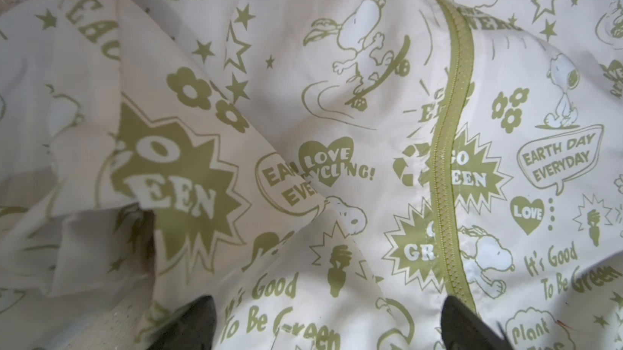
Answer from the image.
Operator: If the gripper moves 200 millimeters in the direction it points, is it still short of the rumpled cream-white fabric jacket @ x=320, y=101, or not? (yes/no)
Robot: No
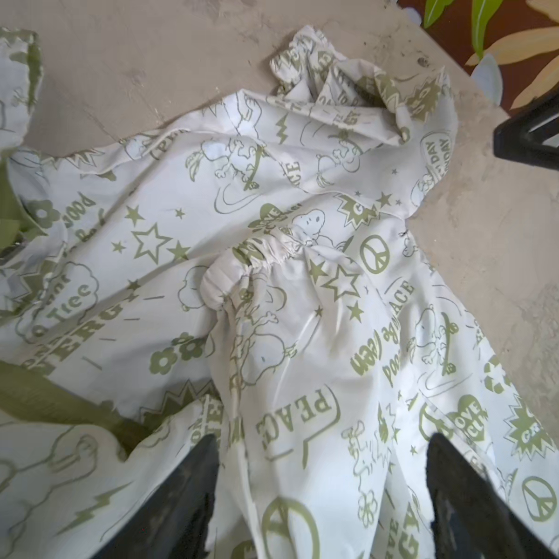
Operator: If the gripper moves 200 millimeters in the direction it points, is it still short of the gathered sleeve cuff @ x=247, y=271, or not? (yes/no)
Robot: No
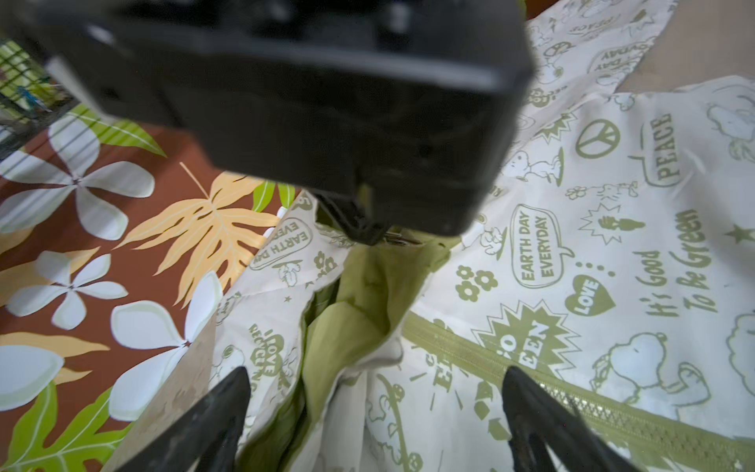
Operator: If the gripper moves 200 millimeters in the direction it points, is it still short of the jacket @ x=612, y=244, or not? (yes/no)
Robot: No
